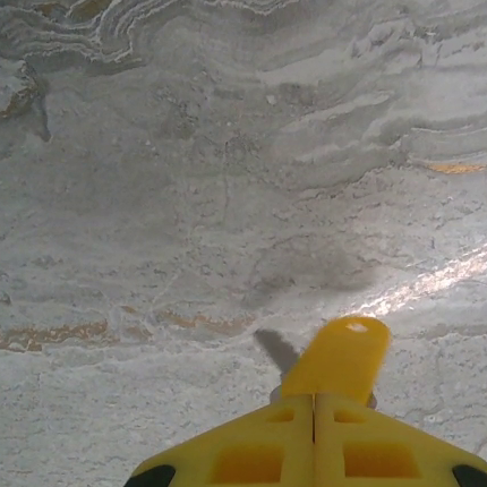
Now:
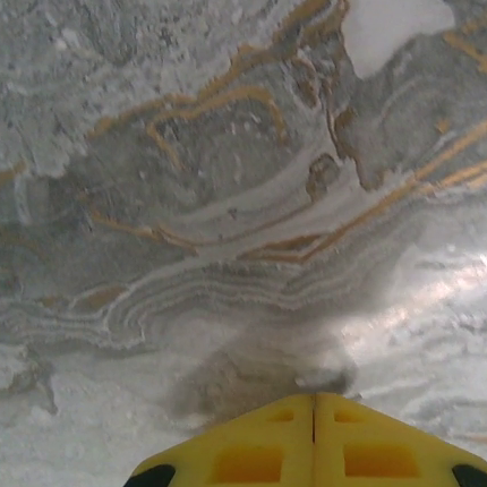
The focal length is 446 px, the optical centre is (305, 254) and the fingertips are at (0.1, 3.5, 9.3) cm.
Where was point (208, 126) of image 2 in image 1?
out of view
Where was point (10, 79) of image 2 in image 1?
out of view
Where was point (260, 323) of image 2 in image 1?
[236, 31]
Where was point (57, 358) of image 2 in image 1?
[52, 74]
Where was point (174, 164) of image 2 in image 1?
out of view
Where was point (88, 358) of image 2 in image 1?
[81, 74]
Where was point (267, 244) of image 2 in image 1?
out of view
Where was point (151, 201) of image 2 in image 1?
out of view
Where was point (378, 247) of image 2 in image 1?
out of view
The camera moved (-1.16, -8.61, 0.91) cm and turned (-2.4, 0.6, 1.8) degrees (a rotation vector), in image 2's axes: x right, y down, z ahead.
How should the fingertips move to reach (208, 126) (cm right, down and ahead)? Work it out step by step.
In image 1: out of view, so can't triangulate
Depth by eye ≈ 9.6 cm
Right of the camera = (x - centre x) × depth / focal length = (208 - 305) × 9.6 / 446 = -2.1 cm
Down from the camera = (y - centre y) × depth / focal length = (126 - 254) × 9.6 / 446 = -2.8 cm
Offset = (right, down, depth) - fingertips = (-2.1, -2.8, 9.6) - (0.1, 3.5, 9.3) = (-2.2, -6.3, 0.3) cm
If I closed now, would that point be between the fingertips? no
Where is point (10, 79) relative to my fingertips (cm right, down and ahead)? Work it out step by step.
In image 1: out of view, so can't triangulate
Depth by eye ≈ 9.4 cm
Right of the camera = (x - centre x) × depth / focal length = (10 - 305) × 9.4 / 446 = -6.2 cm
Down from the camera = (y - centre y) × depth / focal length = (79 - 254) × 9.4 / 446 = -3.7 cm
Offset = (right, down, depth) - fingertips = (-6.2, -3.7, 9.4) - (0.1, 3.5, 9.3) = (-6.3, -7.2, 0.1) cm
If I closed now, would that point be between the fingertips? no
